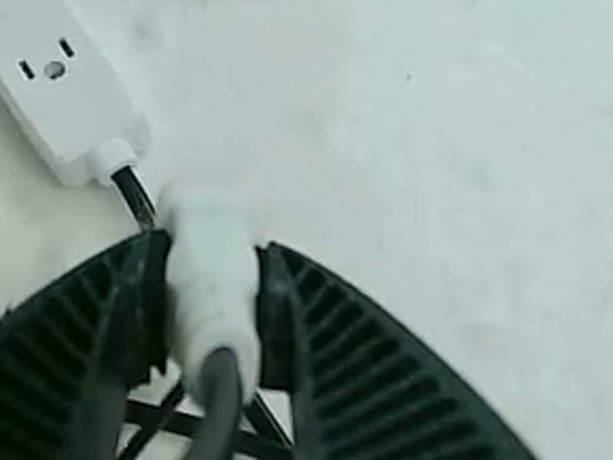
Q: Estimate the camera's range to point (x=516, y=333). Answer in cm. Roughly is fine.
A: 23 centimeters
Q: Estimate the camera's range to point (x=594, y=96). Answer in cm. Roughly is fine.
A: 26 centimeters
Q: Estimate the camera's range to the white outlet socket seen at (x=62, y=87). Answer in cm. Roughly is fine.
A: 24 centimeters
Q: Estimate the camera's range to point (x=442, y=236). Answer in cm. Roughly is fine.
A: 24 centimeters
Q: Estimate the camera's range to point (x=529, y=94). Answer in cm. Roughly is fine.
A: 26 centimeters
